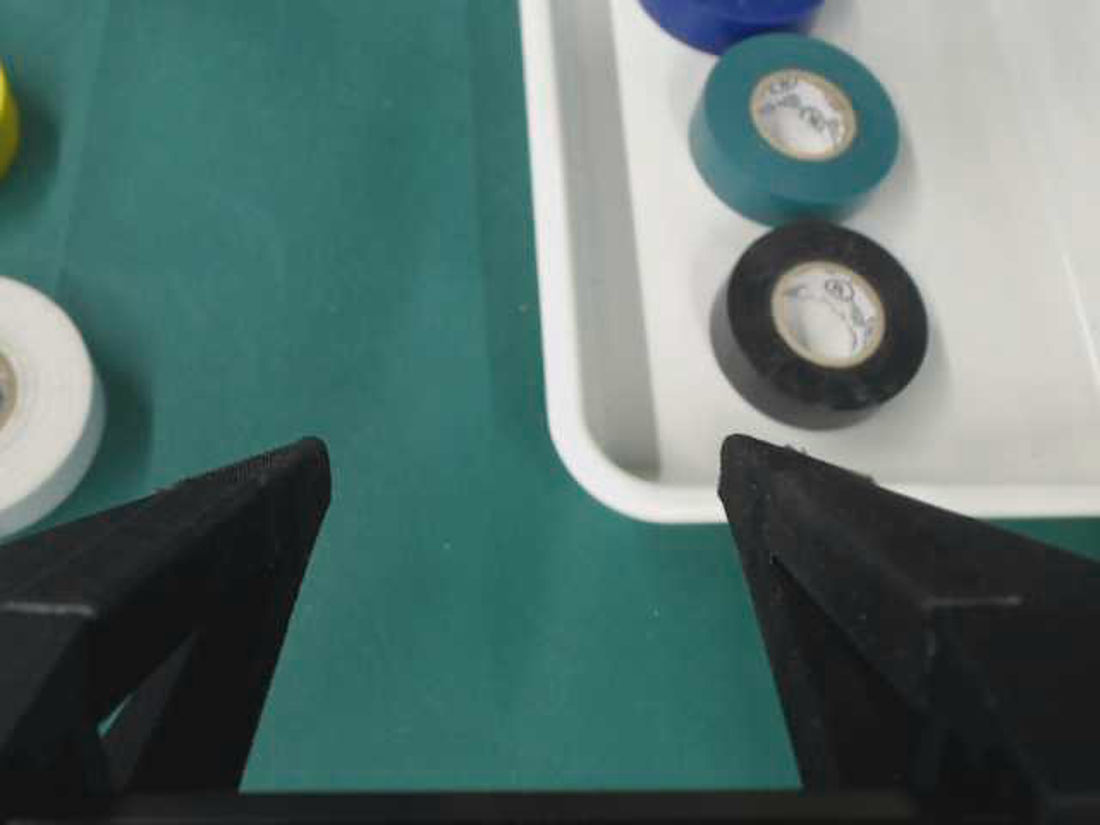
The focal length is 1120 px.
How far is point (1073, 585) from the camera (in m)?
0.092
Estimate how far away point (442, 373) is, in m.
0.350
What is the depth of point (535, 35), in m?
0.352
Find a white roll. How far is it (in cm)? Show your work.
Location: (43, 415)
Edge pixels: (53, 301), (53, 511)
Span in the image = 511 − 301 = 210 px
Actual span ≈ 6.0 cm
Depth = focal length × actual span ÷ span in the image = 1120 × 6.0 ÷ 210 = 32.0 cm
